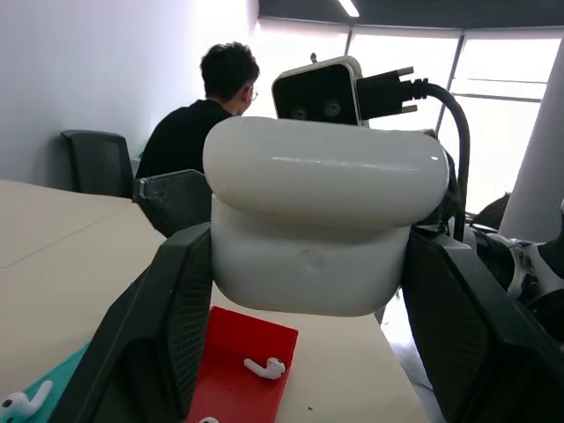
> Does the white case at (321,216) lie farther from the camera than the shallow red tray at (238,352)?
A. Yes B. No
B
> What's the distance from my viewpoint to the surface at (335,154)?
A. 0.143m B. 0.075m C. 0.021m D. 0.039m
B
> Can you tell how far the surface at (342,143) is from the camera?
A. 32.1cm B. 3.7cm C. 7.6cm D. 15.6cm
C
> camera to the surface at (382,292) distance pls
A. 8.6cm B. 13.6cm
A
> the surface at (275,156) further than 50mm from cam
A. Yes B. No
A
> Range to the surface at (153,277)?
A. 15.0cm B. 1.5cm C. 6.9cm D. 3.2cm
C
